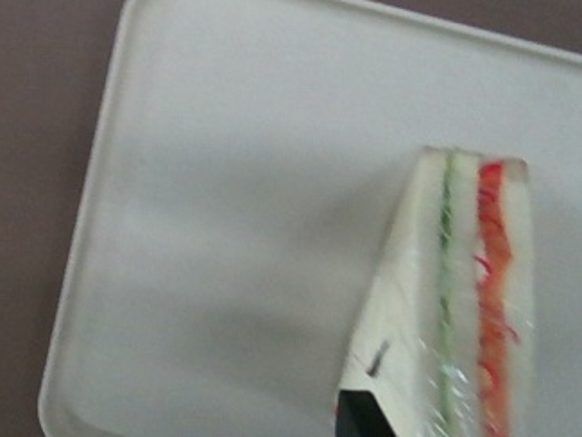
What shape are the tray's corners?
The tray's corners are rounded.
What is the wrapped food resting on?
The sandwich is on a white tray.
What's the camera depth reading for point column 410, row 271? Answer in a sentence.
Point column 410, row 271 lies at roughly 27.6cm from the camera.
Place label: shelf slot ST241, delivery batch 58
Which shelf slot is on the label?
Slot ST241
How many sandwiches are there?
There is one sandwich.
